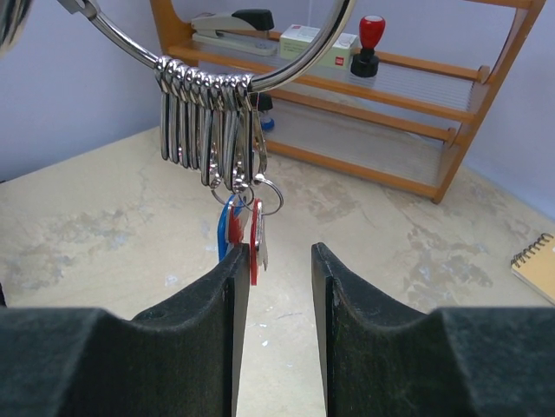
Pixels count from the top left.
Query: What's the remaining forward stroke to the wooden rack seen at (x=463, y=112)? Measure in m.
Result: 0.297 m
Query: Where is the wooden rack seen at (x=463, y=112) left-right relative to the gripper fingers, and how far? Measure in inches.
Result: 9.3 in to the right
